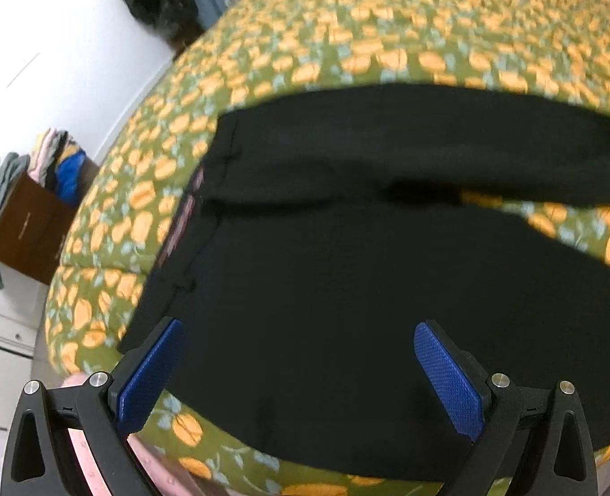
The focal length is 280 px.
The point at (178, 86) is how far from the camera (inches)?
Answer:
~19.7 inches
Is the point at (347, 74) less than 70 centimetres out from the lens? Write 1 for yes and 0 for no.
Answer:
1
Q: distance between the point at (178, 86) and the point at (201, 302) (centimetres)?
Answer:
~53.2 centimetres
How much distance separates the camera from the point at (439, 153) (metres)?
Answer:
~0.213 metres
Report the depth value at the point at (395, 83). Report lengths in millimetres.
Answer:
~296 millimetres
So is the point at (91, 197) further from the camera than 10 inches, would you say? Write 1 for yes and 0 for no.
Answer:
1
